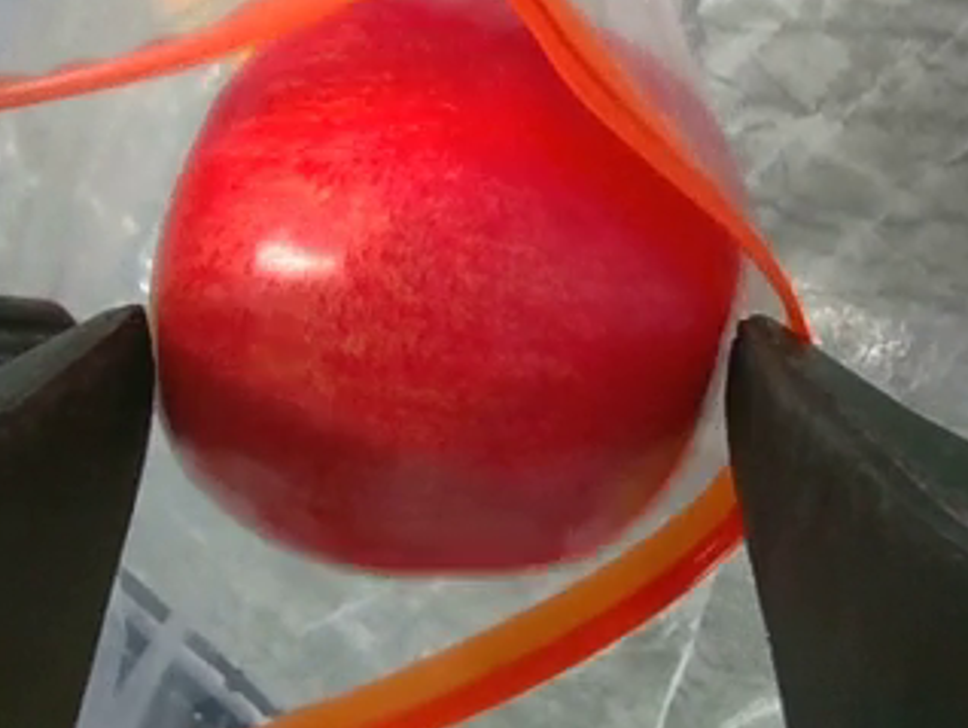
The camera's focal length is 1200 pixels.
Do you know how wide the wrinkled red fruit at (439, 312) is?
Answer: Somewhere near 2.7 inches.
